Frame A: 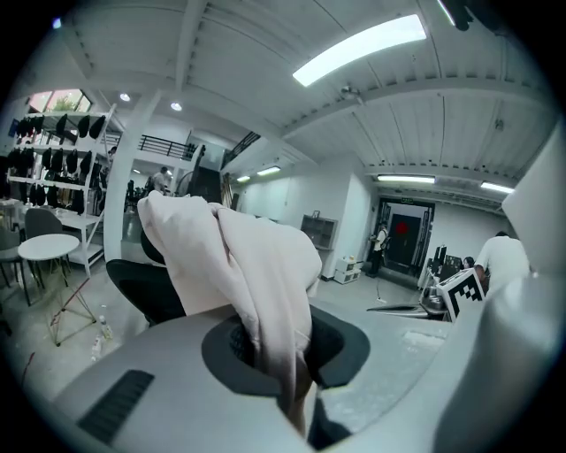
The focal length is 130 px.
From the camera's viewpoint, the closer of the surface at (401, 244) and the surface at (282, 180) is the surface at (282, 180).
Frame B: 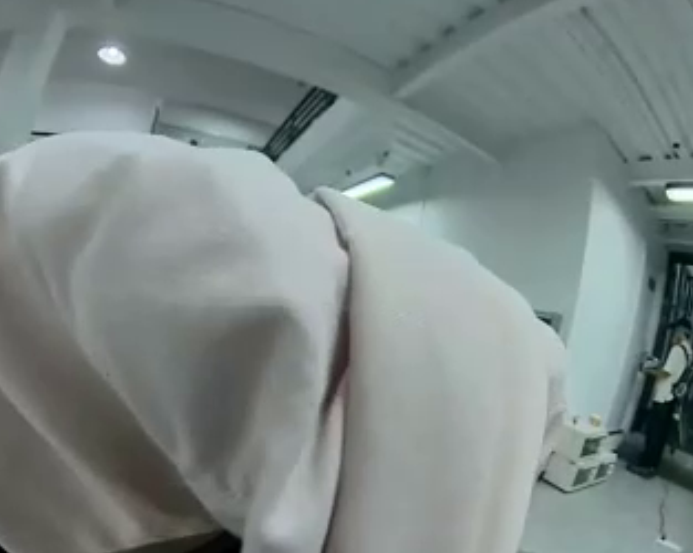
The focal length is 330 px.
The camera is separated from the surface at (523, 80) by 2.25 m.
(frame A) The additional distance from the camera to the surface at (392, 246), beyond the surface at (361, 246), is 1.98 m.
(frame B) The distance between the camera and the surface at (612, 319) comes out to 2.64 m.
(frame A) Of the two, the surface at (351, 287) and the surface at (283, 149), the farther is the surface at (283, 149).
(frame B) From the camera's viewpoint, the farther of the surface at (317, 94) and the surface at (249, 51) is the surface at (317, 94).
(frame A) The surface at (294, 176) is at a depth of 3.84 m.
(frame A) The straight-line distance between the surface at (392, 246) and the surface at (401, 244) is 0.50 m.
